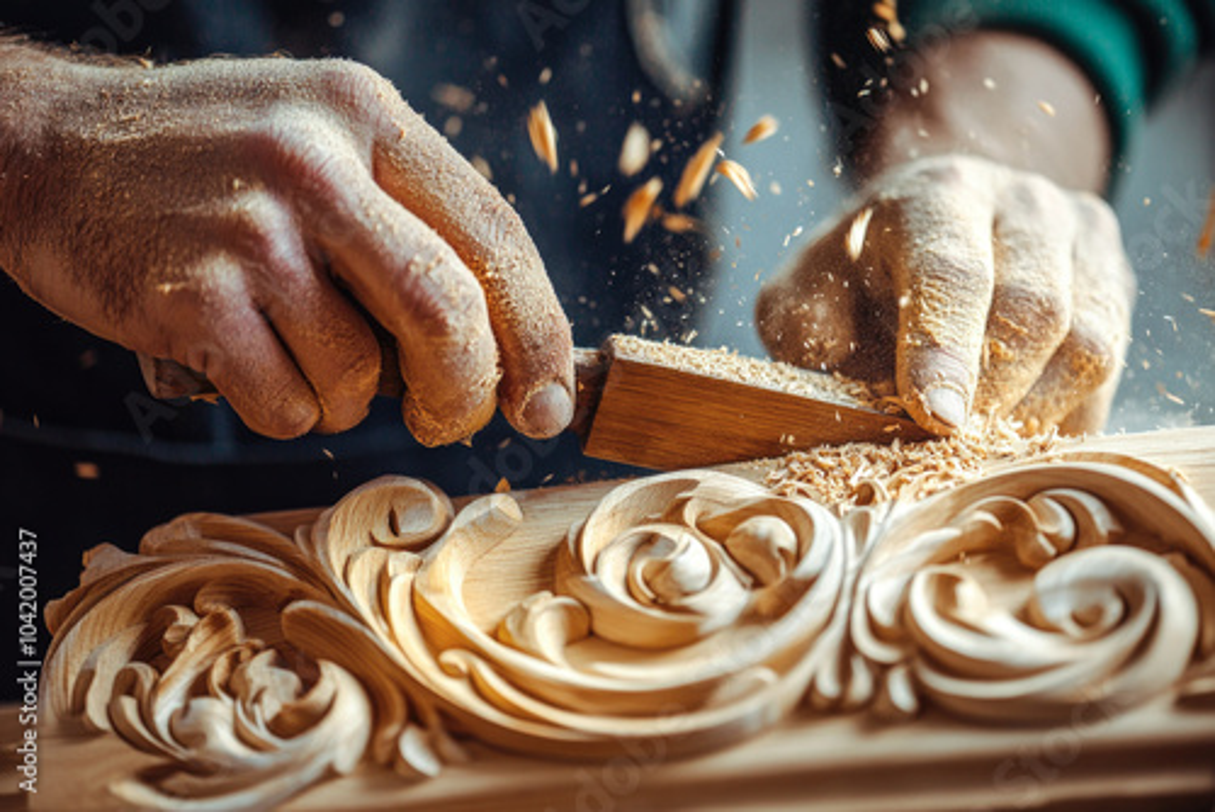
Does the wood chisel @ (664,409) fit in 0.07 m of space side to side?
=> Yes
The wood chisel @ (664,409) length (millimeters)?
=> 210
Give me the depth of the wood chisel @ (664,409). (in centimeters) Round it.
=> 33
